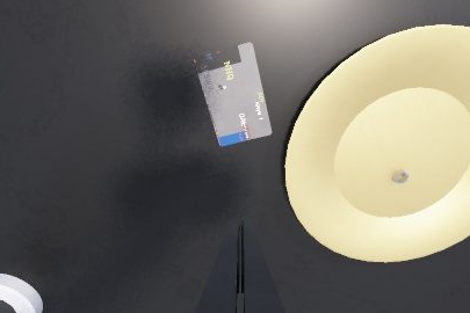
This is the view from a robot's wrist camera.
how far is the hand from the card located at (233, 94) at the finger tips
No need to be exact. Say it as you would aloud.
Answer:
Two hundred eleven millimetres.
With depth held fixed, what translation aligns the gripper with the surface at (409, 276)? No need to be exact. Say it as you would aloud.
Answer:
Right: two hundred nine millimetres, then down: two hundred seventeen millimetres.
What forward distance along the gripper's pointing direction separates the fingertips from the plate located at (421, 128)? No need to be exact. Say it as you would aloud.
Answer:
Two hundred seven millimetres.
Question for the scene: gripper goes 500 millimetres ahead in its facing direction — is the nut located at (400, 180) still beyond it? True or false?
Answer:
False.
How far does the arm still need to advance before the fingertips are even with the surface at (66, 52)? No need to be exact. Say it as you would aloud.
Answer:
Two hundred eleven millimetres.
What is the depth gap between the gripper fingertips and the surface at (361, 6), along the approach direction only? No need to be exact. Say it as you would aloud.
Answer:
Two hundred twelve millimetres.
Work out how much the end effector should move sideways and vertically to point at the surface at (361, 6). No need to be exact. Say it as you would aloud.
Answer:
Right: one hundred one millimetres, then up: seventy-nine millimetres.
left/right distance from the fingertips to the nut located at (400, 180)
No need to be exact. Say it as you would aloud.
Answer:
Right: one hundred sixty-five millimetres.
